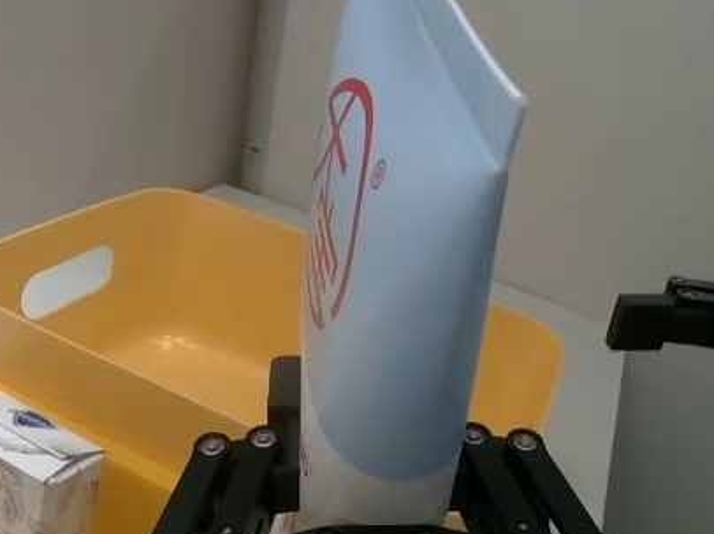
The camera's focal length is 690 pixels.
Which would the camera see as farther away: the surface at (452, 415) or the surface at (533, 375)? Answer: The surface at (533, 375), by depth.
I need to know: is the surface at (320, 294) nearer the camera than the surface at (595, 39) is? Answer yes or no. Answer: yes
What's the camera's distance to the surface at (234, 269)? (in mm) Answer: Around 462 mm.
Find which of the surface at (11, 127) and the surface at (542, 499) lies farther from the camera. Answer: The surface at (11, 127) is further.
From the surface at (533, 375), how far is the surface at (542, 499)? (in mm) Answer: Approximately 274 mm.
